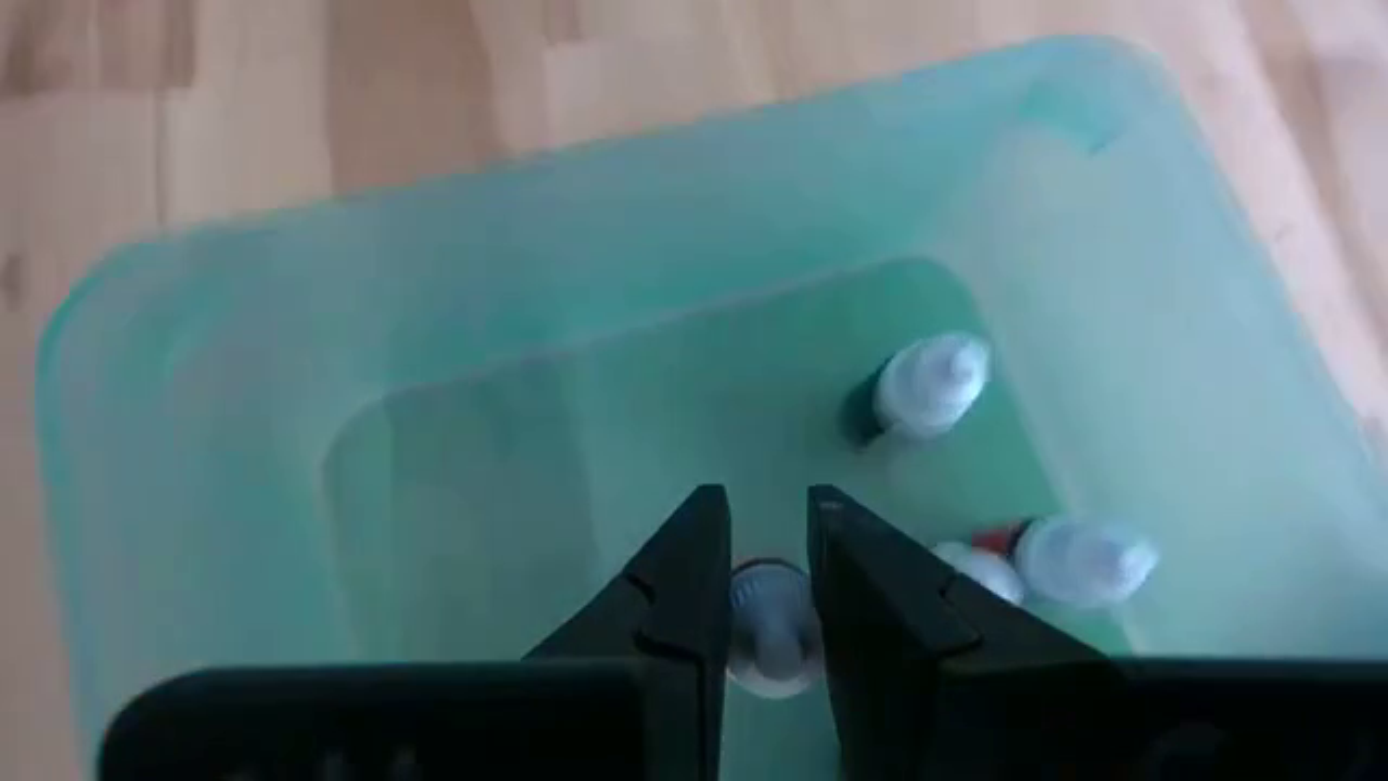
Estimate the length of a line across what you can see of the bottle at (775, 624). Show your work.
Real span: about 1.8 cm
Opposite edges: (775, 560), (775, 697)
Span in pixels = 697 - 560 = 137 px
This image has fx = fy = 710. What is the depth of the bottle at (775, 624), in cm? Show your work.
Depth = focal length * real span / span in pixels = 710 * 1.8 / 137 = 9.3 cm
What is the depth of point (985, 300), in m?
0.187
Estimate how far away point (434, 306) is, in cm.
16.9
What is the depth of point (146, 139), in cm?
17.2
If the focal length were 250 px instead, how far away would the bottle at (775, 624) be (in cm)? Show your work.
Depth = focal length * real span / span in pixels = 250 * 1.8 / 137 = 3.3 cm
